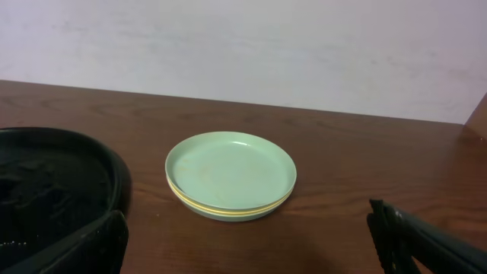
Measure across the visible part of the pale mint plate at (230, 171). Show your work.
Actual size ≈ 18.0 cm
Edge pixels: (167, 173), (296, 173)
Size in the image = 296 − 167 = 129 px
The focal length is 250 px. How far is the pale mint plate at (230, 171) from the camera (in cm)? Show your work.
Depth = focal length × actual size / size in the image = 250 × 18.0 / 129 = 34.9 cm
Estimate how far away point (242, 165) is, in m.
0.385
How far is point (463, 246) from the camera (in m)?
0.061
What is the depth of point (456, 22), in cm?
50.3
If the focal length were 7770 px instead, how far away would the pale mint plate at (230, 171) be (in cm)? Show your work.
Depth = focal length × actual size / size in the image = 7770 × 18.0 / 129 = 1084.2 cm
